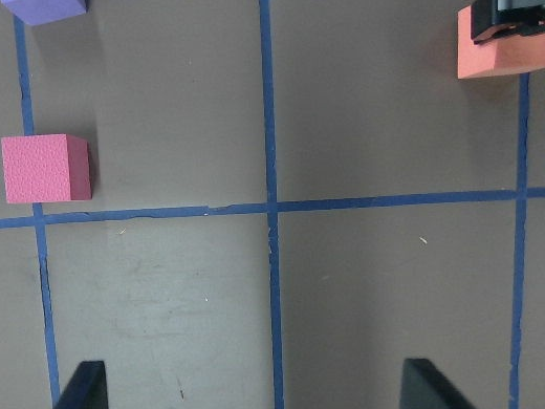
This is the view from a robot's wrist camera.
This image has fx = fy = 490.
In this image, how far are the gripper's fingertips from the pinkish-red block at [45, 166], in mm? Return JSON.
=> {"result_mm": 347}
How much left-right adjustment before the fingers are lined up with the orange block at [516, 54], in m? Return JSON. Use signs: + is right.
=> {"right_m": 0.23}
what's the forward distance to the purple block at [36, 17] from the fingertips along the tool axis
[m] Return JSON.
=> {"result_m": 0.35}
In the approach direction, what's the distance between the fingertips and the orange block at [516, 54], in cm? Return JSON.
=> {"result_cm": 28}
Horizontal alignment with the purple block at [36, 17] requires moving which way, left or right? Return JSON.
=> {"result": "left"}
